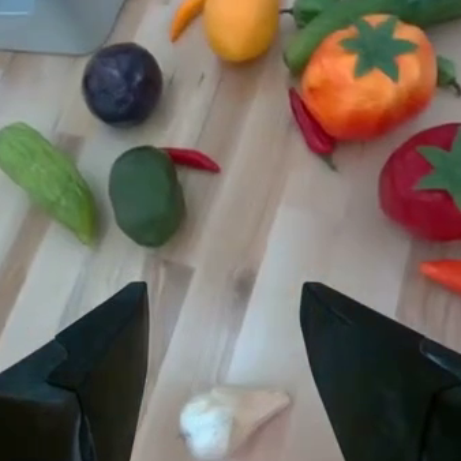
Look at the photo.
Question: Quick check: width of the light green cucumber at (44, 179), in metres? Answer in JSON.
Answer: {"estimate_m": 0.042}

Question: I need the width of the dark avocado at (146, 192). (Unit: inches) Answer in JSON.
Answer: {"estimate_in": 1.9}

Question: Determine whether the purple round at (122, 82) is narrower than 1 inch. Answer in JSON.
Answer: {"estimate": false}

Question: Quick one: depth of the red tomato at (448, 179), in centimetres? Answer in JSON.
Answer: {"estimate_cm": 22.6}

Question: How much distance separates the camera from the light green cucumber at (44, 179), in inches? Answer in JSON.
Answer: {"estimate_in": 13.0}

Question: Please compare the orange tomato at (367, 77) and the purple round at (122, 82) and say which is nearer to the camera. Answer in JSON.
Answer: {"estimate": "orange tomato"}

